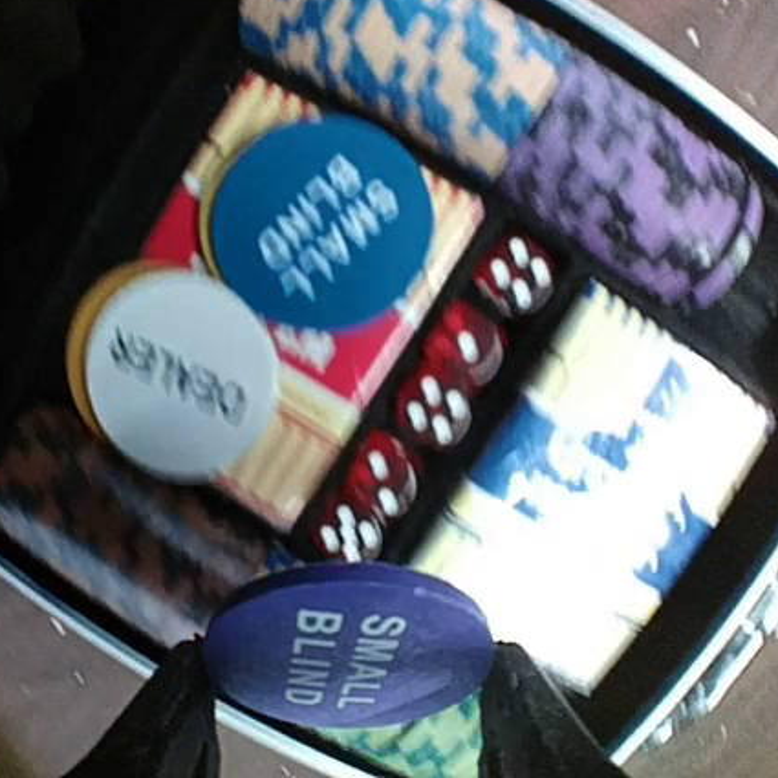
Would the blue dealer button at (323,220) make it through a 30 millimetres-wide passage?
No.
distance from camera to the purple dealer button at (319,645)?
Around 76 millimetres.
